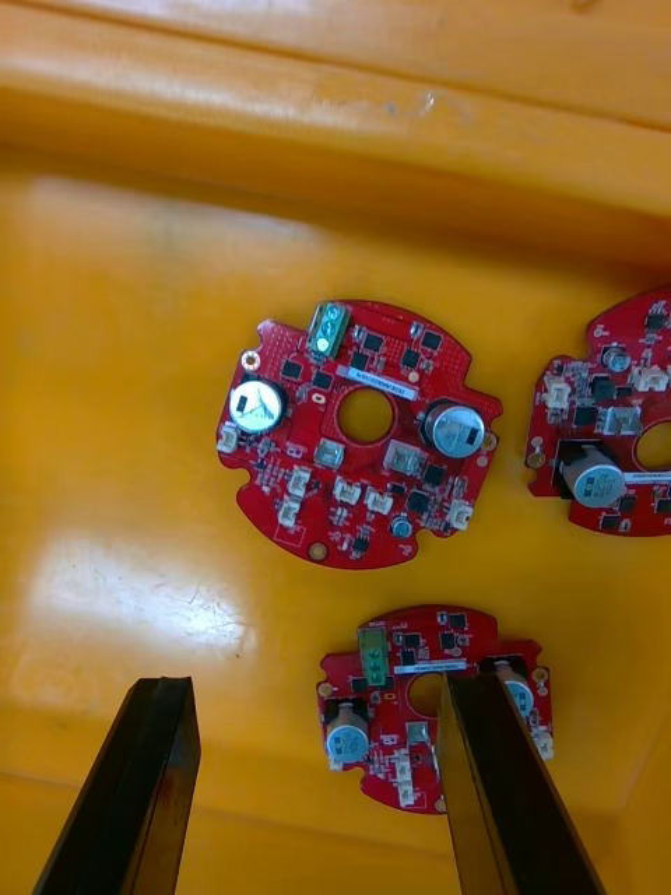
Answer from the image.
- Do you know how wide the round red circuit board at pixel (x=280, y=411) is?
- The round red circuit board at pixel (x=280, y=411): about 9.0 cm.
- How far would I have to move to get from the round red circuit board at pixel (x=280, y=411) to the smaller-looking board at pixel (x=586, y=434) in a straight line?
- It comes to 10.1 cm.
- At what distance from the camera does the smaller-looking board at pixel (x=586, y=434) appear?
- The smaller-looking board at pixel (x=586, y=434) sits about 18.1 cm away.
